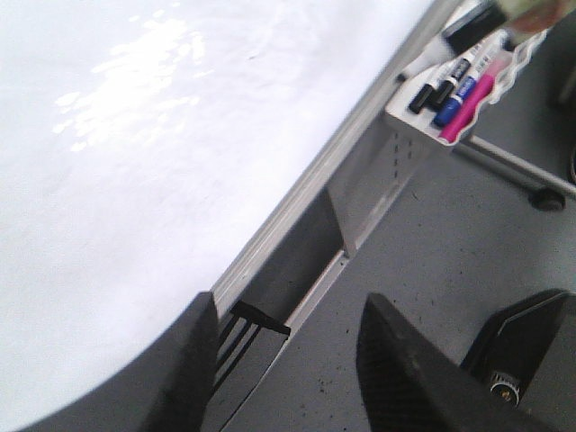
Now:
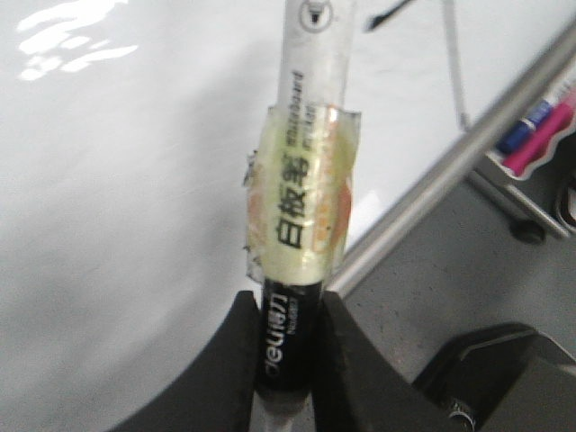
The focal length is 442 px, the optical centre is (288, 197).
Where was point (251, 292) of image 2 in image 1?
on the gripper
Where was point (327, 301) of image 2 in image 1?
on the gripper
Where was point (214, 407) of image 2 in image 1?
on the gripper
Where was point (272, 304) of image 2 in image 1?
moved
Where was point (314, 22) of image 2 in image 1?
out of view
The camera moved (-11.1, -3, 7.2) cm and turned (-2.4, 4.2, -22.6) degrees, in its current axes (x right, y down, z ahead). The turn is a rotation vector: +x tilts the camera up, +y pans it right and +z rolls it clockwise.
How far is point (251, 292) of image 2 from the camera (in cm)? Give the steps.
Same point in image 1: it moves with the camera, so can't triangulate
Depth by eye ≈ 11.1 cm
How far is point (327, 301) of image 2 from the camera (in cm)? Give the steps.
Same point in image 1: it moves with the camera, so can't triangulate
Depth by eye ≈ 10.5 cm
